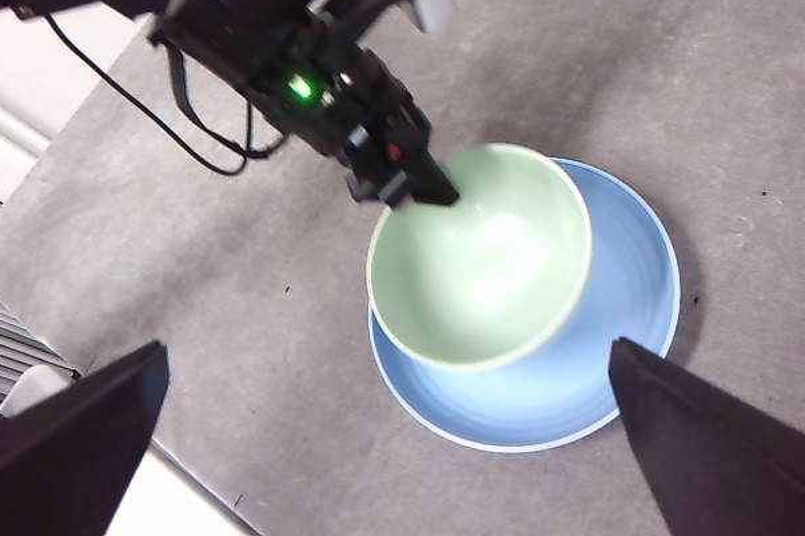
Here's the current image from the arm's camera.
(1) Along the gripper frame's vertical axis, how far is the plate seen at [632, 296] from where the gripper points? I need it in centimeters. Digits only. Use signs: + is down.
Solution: 10.8
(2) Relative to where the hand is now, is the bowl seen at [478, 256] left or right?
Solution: right
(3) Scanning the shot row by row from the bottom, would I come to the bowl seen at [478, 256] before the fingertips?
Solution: no
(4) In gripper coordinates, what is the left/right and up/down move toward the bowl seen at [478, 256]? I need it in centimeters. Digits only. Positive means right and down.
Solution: [5.9, 9.6]
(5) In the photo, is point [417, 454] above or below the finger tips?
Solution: below
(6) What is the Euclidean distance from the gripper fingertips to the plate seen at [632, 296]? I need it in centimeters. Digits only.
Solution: 28.6
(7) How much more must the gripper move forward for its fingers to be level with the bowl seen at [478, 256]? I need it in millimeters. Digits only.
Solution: 253
